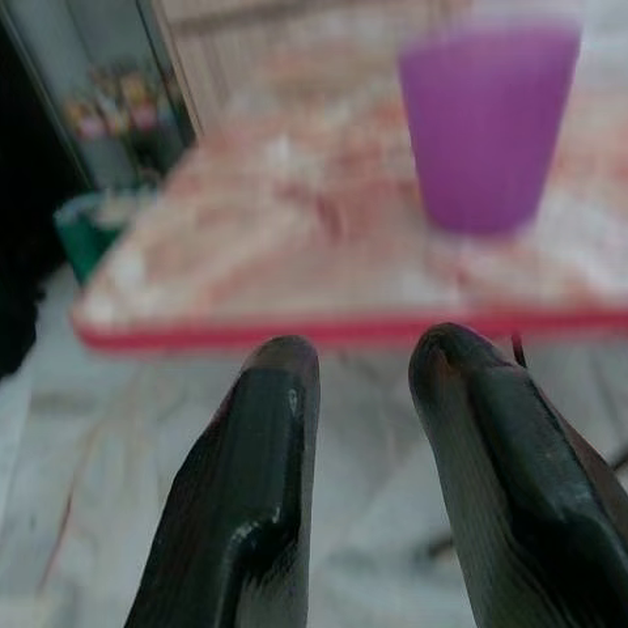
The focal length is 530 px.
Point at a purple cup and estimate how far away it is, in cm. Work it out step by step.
Location: (491, 123)
Edges: (411, 137), (560, 121)
Span in pixels = √((560 − 411)² + (137 − 121)²) = 150 px
Physical span ≈ 6.4 cm
Distance from the camera = focal length × physical span / span in pixels = 530 × 6.4 / 150 = 22.6 cm
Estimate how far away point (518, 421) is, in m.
0.064
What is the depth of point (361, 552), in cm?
88.0
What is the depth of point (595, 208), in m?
0.272
